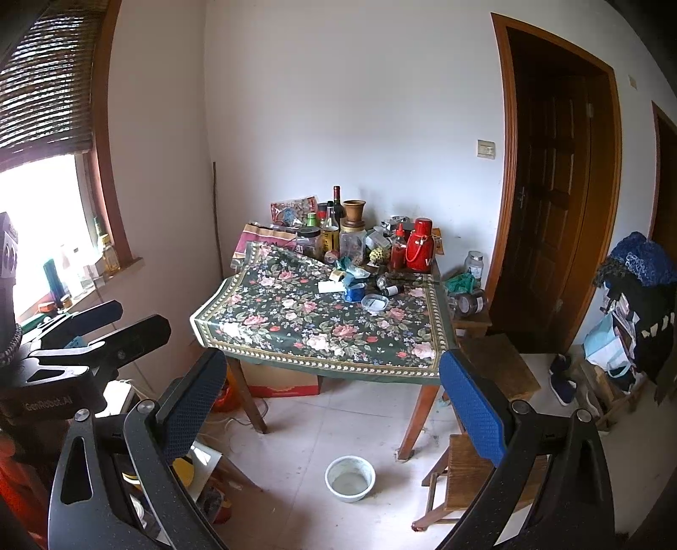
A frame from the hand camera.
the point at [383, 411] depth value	119 centimeters
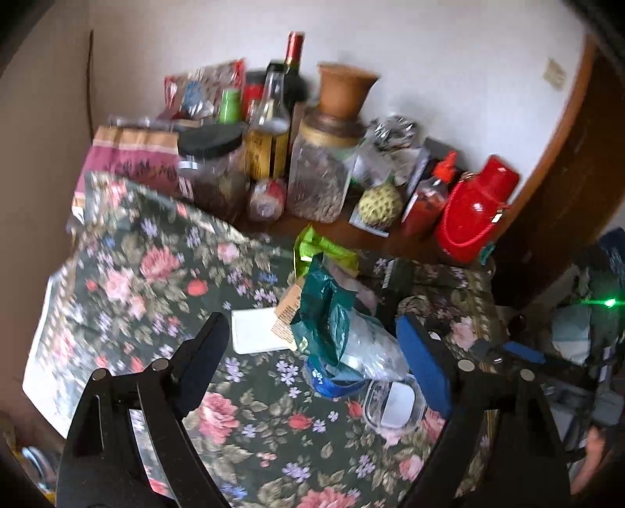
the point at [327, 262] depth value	23 centimeters
